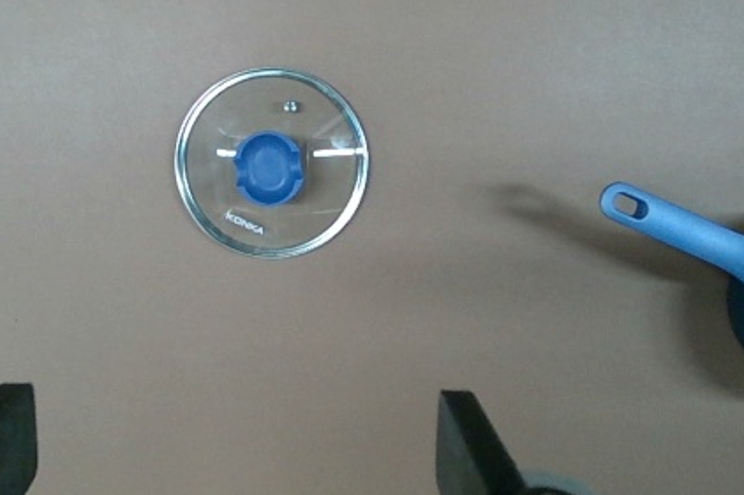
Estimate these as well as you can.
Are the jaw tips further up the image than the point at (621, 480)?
yes
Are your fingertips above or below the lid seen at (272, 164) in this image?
below
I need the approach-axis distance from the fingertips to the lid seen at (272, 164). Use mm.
401 millimeters
